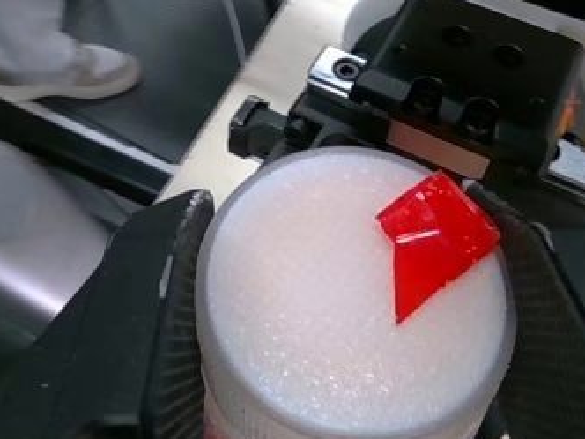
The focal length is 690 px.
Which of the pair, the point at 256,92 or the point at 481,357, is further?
the point at 256,92

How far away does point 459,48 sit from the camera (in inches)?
4.96

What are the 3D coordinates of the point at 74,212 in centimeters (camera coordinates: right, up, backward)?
(-14.3, 0.5, -45.1)

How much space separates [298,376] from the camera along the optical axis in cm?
7.7

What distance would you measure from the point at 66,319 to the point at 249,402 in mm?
22

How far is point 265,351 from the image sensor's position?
78mm

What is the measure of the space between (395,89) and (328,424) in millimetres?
65

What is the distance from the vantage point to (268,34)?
1.155 ft

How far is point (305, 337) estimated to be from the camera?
0.079 metres

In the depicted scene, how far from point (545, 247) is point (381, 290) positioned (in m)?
0.019

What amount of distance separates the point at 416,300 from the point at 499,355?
11 mm

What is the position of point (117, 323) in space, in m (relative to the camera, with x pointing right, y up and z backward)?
(-0.017, -0.010, -0.069)

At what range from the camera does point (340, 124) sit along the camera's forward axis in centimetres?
12.6

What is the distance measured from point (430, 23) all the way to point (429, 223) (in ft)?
0.182

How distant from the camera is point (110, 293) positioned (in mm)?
74

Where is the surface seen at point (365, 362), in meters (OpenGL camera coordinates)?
(0.008, -0.016, -0.079)

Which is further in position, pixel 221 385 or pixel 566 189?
pixel 566 189

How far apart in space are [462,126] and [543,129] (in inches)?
0.55

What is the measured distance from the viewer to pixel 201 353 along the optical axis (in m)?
0.083

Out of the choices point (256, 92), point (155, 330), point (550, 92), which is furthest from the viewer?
point (256, 92)

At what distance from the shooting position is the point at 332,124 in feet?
0.413

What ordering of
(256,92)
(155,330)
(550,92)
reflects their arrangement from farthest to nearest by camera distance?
(256,92), (550,92), (155,330)
